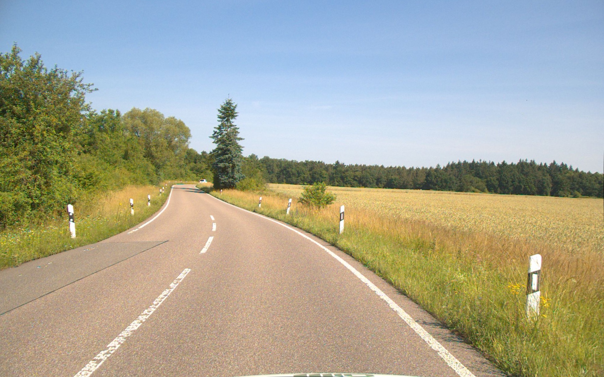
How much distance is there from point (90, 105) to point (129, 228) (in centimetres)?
818

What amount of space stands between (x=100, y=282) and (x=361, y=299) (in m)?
4.43

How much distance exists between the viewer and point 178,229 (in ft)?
60.4

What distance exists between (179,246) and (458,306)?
9.10 metres

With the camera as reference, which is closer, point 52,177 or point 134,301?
point 134,301

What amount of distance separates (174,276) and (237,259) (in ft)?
7.01

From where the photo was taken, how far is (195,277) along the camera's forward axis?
28.4ft

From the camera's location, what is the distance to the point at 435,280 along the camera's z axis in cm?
804

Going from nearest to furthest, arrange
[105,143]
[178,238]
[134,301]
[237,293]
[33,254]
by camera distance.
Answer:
1. [134,301]
2. [237,293]
3. [33,254]
4. [178,238]
5. [105,143]

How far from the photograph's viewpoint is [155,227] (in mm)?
19141

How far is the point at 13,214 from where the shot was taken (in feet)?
53.5

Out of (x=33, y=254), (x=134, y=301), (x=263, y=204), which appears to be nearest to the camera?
(x=134, y=301)

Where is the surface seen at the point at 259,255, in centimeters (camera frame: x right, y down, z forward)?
(-107, 150, 1142)

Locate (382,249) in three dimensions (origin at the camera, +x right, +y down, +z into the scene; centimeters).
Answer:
(170, 138, 1150)

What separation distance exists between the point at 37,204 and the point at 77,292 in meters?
11.9

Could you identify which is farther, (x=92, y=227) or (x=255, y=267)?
(x=92, y=227)

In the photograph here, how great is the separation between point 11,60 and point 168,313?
669 inches

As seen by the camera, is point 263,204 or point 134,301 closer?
point 134,301

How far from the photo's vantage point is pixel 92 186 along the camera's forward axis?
37391 mm

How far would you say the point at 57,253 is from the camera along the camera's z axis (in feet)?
39.4

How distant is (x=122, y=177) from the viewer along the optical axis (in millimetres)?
55674

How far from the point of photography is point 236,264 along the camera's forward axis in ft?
33.1

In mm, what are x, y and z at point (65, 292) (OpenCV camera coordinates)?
(-3625, 1543, 7632)
